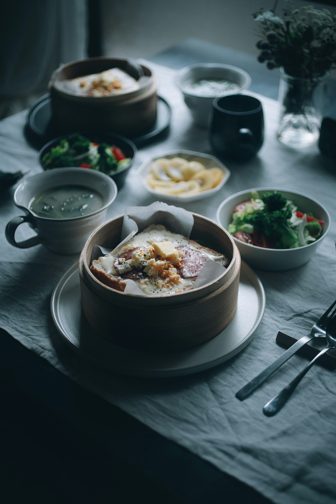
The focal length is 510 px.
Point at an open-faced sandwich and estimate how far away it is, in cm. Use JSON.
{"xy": [155, 262], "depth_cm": 56.4}
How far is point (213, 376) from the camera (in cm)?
53.2
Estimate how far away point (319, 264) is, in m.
0.672
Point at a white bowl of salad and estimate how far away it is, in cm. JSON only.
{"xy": [274, 227], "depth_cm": 66.3}
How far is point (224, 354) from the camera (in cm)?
53.3
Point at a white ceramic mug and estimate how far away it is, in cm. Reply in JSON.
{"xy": [61, 227], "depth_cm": 64.7}
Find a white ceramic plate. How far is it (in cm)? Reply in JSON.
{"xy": [147, 360], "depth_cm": 52.9}
